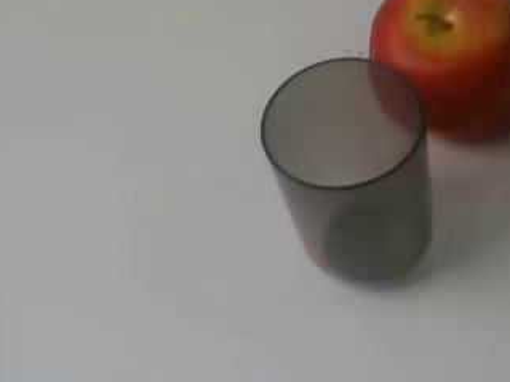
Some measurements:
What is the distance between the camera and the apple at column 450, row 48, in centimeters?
46.1 centimeters
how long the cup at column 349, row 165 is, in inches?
4.2 inches
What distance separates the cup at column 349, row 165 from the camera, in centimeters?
44.6 centimeters
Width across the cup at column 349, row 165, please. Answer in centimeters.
6.3 centimeters
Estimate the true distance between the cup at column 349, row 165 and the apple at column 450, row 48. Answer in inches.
2.9 inches
